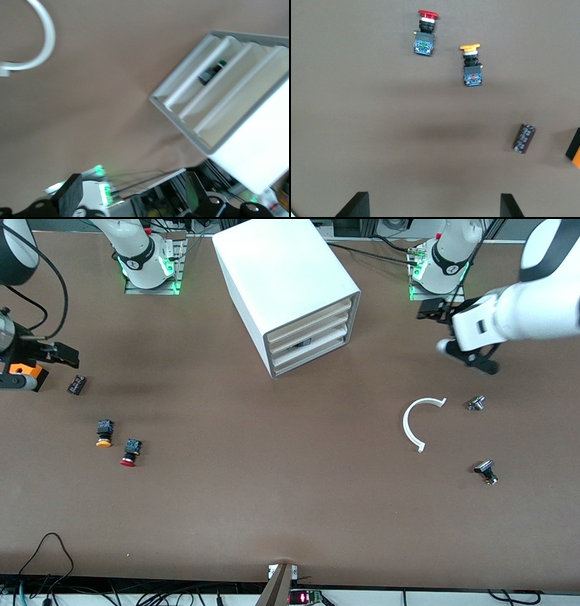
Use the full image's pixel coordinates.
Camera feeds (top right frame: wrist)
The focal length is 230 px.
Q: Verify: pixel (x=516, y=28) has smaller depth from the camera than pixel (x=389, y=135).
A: Yes
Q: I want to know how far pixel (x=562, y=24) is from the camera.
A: Roughly 43.5 cm
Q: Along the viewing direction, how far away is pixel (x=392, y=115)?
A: Roughly 49.8 cm
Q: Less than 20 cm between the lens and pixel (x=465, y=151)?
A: No
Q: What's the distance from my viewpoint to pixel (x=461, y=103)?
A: Roughly 48.6 cm
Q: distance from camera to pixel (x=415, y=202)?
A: Roughly 55.6 cm
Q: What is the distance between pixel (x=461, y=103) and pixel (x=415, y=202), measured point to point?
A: Roughly 27.6 cm
